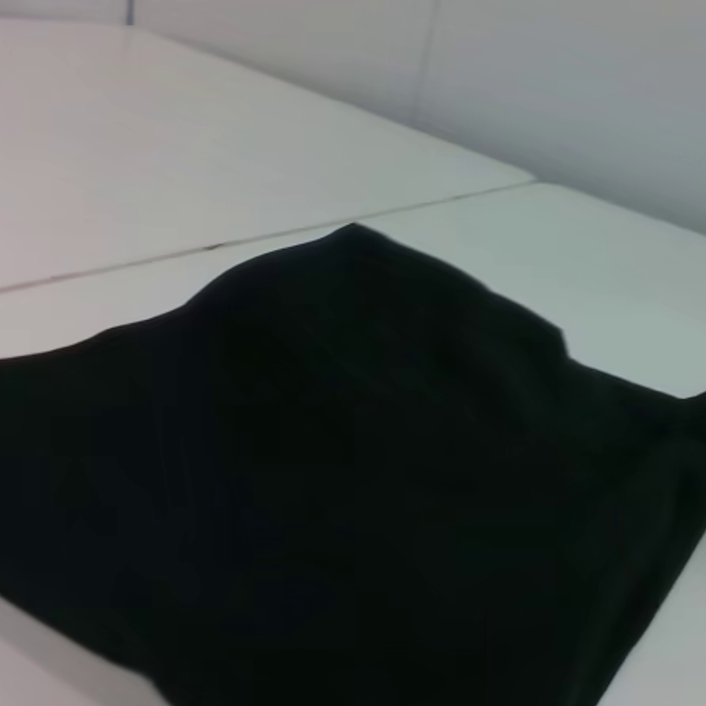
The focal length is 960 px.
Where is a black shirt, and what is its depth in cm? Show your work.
Position in the image: (330, 508)
Endpoints: (12, 357), (634, 645)
Size in pixels = sqrt((634 - 12)^2 + (645 - 357)^2) = 685 px
Actual size ≈ 26.8 cm
Depth = focal length * actual size / size in pixels = 960 * 26.8 / 685 = 37.6 cm
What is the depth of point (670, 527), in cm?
39.0
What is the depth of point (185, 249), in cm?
54.6
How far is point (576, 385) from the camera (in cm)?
49.4
